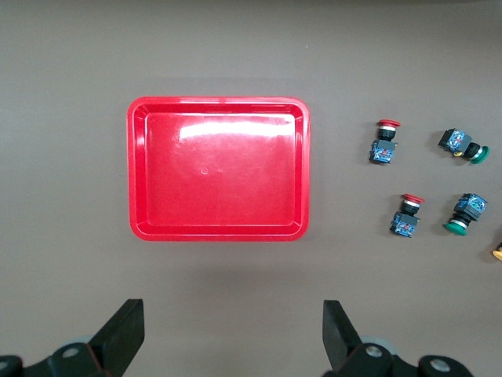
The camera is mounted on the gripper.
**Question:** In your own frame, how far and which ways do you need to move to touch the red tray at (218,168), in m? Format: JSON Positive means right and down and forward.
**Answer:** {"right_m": -0.057, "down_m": -0.070, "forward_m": 0.423}

